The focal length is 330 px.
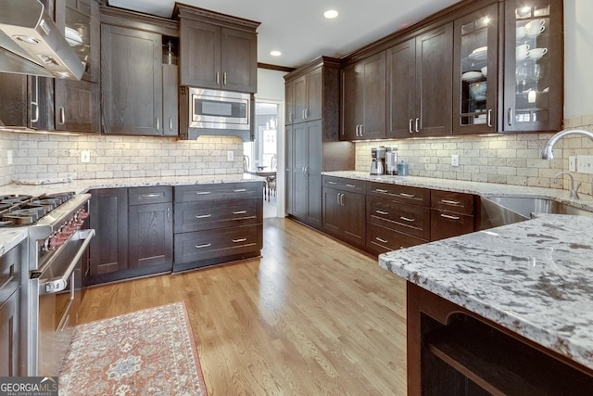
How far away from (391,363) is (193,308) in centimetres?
148

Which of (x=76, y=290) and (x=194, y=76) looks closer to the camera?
(x=76, y=290)

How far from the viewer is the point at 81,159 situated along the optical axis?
3.20 metres

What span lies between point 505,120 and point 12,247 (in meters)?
3.21

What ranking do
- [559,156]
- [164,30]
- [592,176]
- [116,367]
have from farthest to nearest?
[164,30]
[559,156]
[592,176]
[116,367]

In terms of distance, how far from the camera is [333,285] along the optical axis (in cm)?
295

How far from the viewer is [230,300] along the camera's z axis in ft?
8.61

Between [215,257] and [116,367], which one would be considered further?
[215,257]

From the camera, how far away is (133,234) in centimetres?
296

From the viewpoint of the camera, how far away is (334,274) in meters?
3.21

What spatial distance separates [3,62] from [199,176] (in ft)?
6.53

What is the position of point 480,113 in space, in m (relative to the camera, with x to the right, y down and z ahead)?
(1.60, -0.73, 2.85)

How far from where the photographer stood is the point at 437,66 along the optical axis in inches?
126

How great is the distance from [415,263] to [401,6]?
3317 mm

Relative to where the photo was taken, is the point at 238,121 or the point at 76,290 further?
the point at 238,121

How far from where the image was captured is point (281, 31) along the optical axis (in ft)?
12.8

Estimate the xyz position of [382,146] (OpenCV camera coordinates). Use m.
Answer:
(1.15, -0.69, 4.41)

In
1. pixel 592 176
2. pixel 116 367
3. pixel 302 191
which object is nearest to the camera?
pixel 116 367

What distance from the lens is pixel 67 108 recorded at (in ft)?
9.02

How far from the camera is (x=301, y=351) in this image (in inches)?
76.7

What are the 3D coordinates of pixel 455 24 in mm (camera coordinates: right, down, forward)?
(1472, -1605, 3033)

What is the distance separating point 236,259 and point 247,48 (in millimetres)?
2326

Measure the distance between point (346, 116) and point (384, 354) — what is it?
342cm
